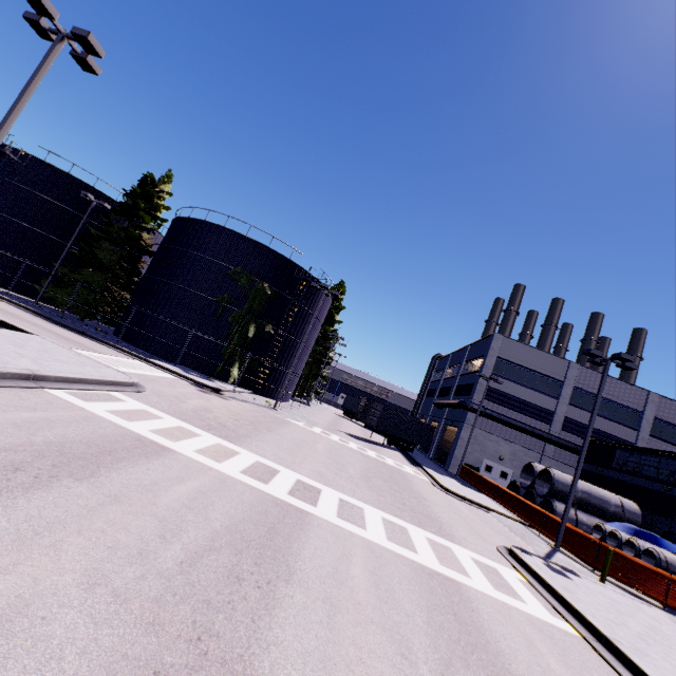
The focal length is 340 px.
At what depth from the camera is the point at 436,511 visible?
14.2m

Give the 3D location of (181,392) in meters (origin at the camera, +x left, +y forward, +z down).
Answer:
(7.87, 16.95, 2.73)

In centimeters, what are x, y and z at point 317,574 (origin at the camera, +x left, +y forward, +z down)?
(35, 570, 398)

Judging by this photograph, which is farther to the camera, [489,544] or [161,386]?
[161,386]

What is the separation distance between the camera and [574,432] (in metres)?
33.8

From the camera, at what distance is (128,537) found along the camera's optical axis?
15.3ft

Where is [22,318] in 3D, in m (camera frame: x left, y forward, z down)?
(18.00, 19.30, -1.12)

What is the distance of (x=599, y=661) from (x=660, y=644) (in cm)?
347

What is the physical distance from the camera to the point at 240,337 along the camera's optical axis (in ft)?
93.7

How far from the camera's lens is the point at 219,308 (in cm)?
2819

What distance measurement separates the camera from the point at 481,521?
52.9 ft

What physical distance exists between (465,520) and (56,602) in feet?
50.1

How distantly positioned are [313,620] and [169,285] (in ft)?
95.4

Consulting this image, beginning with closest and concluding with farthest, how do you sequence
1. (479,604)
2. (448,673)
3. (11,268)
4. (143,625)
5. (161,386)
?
(143,625) → (448,673) → (479,604) → (161,386) → (11,268)

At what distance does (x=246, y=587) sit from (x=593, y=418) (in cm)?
1905

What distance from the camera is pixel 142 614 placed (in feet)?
11.6

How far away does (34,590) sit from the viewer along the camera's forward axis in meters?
3.31

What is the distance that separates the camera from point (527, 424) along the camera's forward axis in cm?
3409

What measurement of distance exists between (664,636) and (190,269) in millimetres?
32113

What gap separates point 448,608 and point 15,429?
28.8 ft

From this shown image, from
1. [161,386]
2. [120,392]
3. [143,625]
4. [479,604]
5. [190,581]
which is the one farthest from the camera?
[161,386]

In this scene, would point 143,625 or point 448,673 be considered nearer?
point 143,625

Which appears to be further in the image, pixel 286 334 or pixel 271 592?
pixel 286 334
